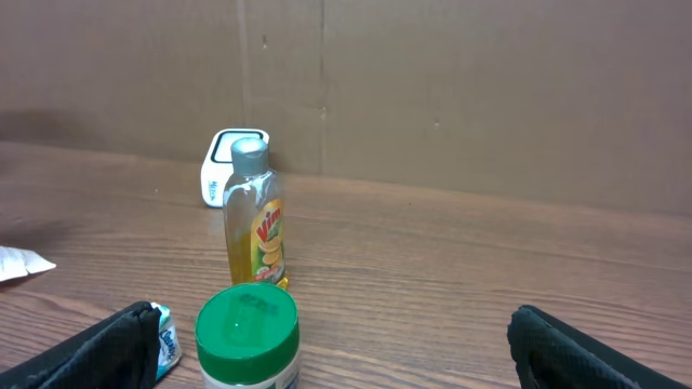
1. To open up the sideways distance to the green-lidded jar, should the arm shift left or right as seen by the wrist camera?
right
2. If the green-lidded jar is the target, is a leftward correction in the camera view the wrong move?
no
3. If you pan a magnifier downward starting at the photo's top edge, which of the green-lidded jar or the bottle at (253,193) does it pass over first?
the bottle
